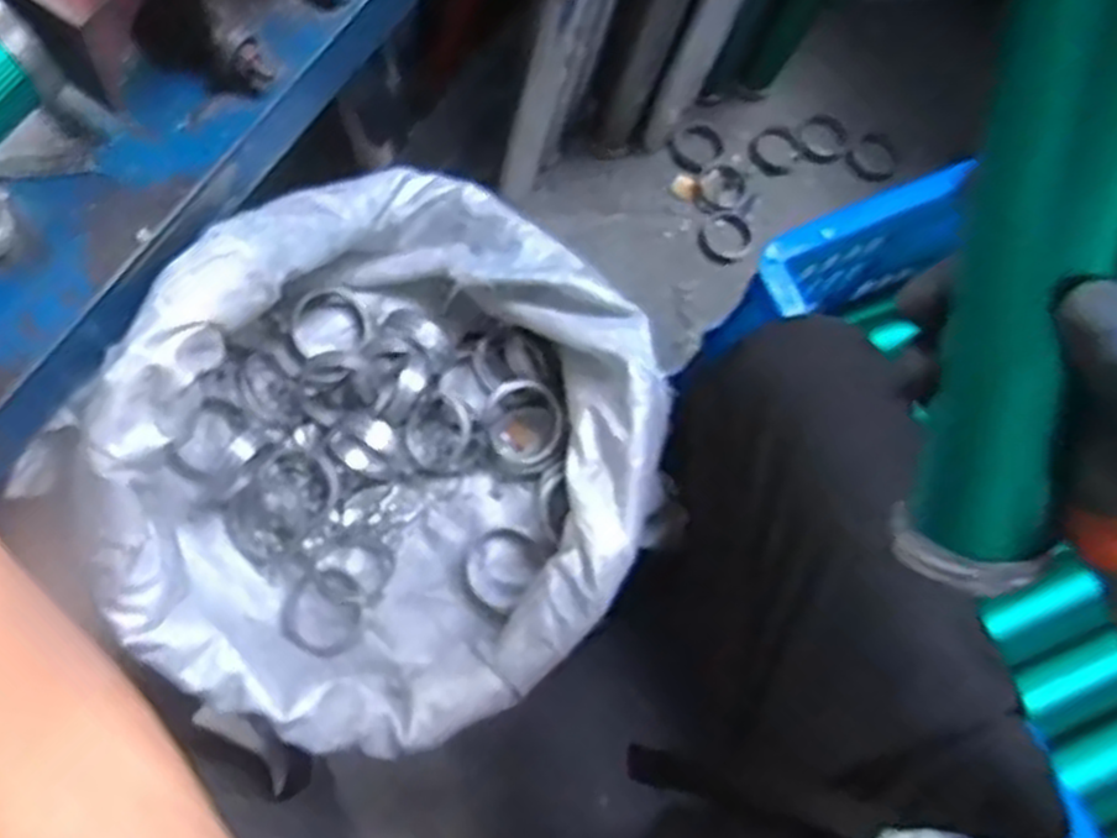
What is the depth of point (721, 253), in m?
1.077
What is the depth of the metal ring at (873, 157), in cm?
111.3
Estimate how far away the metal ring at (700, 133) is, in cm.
111.1
